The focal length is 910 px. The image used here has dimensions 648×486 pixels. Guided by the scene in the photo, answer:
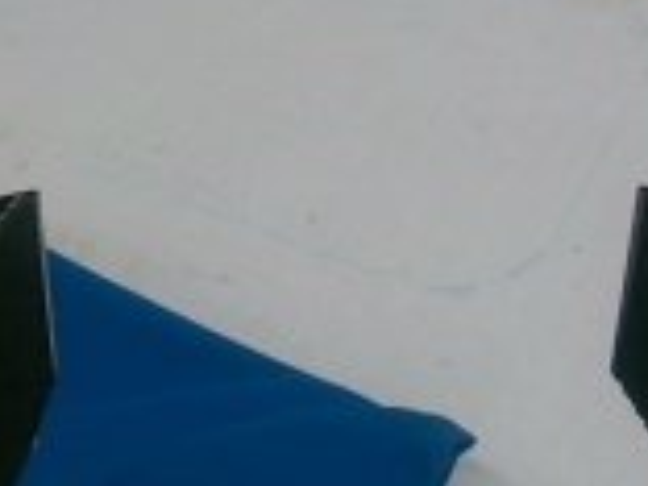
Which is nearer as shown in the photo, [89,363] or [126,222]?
[89,363]

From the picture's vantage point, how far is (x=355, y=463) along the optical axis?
9.10 inches

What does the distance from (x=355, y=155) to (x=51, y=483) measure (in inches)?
6.34

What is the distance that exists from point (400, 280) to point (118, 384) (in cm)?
9.4

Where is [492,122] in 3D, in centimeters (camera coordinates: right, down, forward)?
(6.1, -4.4, 34.1)

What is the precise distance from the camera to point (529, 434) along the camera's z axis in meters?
0.24

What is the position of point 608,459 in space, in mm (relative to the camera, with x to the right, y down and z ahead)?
(72, 55, 237)

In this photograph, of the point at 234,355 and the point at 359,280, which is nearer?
the point at 234,355

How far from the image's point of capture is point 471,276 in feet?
0.94

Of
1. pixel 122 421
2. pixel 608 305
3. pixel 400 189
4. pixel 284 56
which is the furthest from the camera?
pixel 284 56

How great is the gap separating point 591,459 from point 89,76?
0.875ft

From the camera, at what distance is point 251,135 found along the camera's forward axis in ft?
1.15

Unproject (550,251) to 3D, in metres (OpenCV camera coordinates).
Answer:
(0.070, 0.003, 0.291)

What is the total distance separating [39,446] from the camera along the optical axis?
9.76 inches

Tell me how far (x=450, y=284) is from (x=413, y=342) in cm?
2.6

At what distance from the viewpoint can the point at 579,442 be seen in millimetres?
241

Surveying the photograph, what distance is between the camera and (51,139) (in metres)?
0.36

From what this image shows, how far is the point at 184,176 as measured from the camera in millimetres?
337

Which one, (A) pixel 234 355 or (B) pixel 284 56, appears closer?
(A) pixel 234 355

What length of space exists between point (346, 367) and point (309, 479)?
4.4 centimetres

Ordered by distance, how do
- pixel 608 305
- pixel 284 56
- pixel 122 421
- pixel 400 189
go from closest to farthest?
pixel 122 421, pixel 608 305, pixel 400 189, pixel 284 56

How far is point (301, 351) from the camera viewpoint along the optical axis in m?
0.27

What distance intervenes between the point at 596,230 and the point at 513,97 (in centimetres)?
7.7
